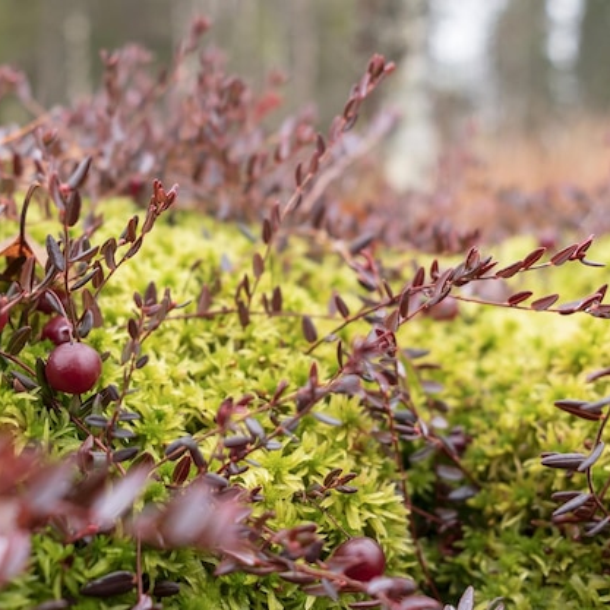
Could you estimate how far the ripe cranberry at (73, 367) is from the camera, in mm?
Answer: 200 mm
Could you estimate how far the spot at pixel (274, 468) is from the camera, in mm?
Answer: 216 mm
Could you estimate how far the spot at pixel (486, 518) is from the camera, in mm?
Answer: 256 mm
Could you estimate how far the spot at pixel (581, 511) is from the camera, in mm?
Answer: 212 mm
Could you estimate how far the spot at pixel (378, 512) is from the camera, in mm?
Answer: 220 mm
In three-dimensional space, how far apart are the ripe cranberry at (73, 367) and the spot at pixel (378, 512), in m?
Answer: 0.081 m
